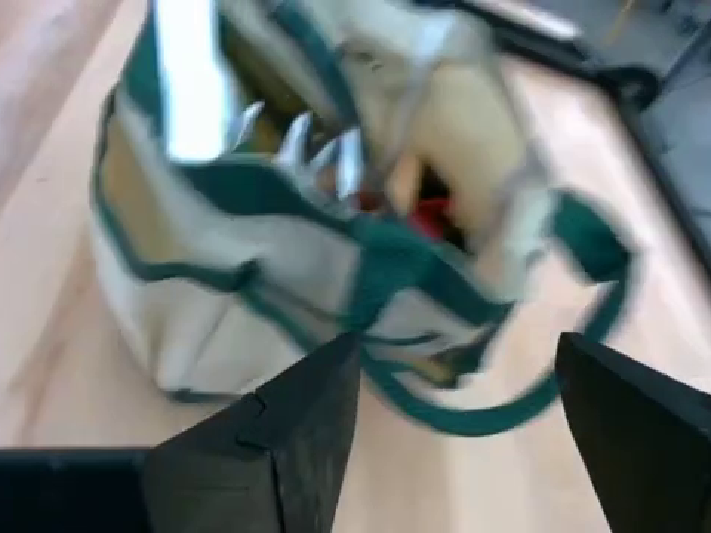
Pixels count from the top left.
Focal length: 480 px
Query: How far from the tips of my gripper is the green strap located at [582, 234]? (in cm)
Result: 9.5 cm.
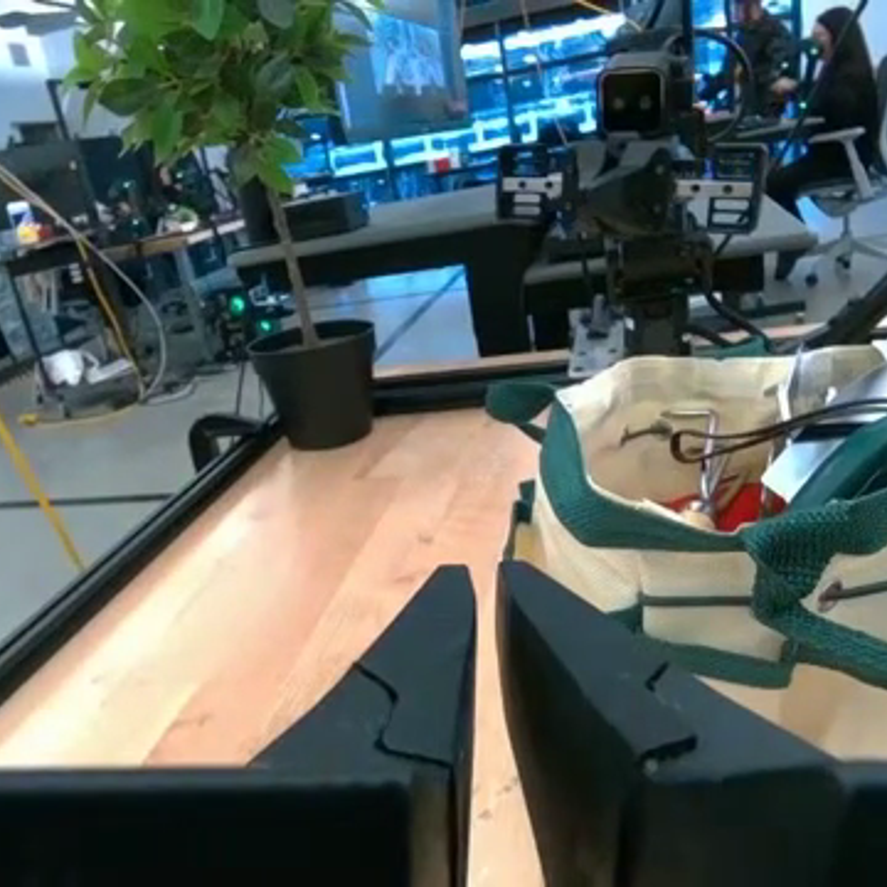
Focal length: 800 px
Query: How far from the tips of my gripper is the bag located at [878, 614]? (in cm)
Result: 15.9 cm.
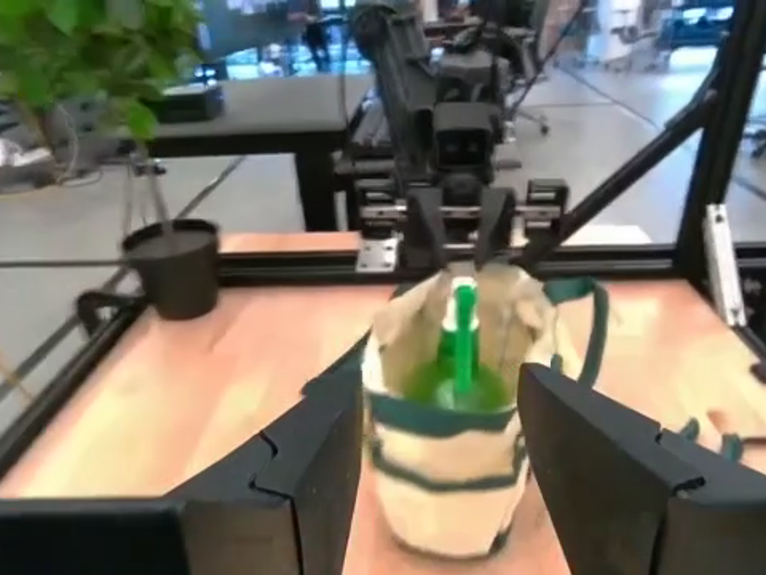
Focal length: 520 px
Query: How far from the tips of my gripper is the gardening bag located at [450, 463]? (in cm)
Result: 21.6 cm.
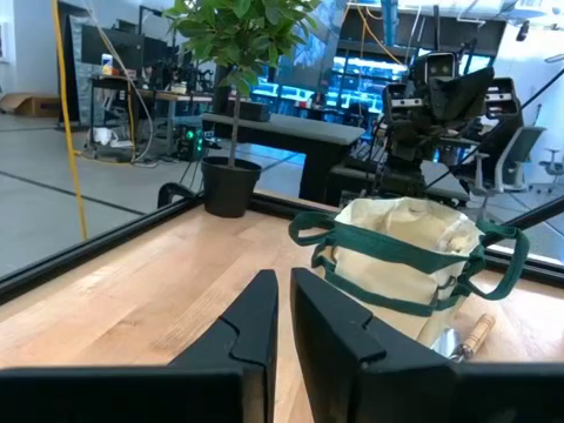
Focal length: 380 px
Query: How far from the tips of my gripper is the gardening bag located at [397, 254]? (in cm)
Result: 22.6 cm.
